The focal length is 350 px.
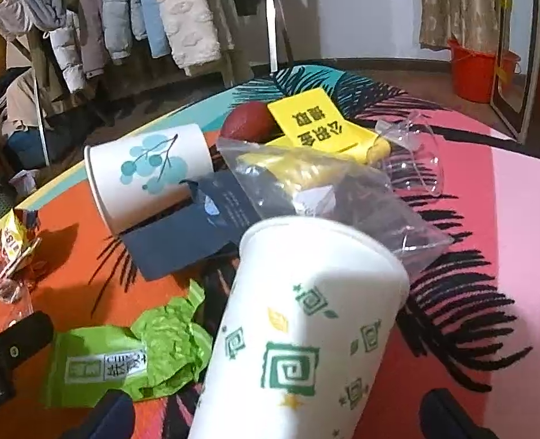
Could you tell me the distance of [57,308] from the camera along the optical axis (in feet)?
0.69

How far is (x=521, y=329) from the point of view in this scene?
0.14 m

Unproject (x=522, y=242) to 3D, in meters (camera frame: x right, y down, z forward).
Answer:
(0.161, 0.006, 0.179)

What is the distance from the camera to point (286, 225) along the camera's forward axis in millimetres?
115

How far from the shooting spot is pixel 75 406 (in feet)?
0.41

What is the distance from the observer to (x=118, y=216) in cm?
22.3

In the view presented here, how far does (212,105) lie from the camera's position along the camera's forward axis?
425mm

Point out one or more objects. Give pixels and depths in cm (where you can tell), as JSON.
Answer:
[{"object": "crumpled green wrapper", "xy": [129, 358], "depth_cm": 15.7}, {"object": "yellow card", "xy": [321, 126], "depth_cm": 24.7}, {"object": "clear cup", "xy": [411, 160]}, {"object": "clear plastic bag", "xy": [332, 194]}, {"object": "dark blue card", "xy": [197, 233], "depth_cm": 20.7}]

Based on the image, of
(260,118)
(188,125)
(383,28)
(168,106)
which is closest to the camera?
(188,125)

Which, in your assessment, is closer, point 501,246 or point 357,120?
point 501,246

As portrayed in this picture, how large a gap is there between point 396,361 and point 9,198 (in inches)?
79.50

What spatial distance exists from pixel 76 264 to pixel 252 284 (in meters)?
0.20

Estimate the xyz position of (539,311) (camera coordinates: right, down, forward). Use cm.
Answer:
(14.7, 4.1, 14.2)

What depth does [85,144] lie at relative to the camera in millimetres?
2016

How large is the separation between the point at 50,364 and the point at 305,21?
2.15 metres

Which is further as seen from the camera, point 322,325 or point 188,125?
point 188,125

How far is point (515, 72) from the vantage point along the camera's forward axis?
1.31 metres

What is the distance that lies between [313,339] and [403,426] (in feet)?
0.23
